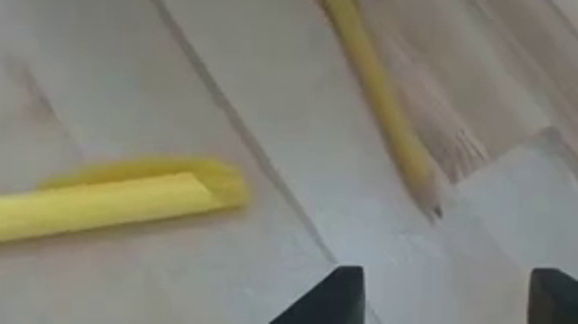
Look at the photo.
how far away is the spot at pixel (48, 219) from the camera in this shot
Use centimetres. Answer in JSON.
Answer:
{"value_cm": 18.5}
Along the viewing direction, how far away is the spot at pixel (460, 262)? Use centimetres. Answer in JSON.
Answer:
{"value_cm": 19.6}
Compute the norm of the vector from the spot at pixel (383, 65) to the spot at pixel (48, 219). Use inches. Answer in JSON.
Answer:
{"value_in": 4.3}
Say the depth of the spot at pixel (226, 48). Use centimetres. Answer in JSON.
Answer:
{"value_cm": 21.9}
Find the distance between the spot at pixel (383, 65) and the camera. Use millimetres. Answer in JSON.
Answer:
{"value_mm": 223}
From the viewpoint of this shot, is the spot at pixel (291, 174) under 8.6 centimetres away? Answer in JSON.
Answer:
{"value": false}
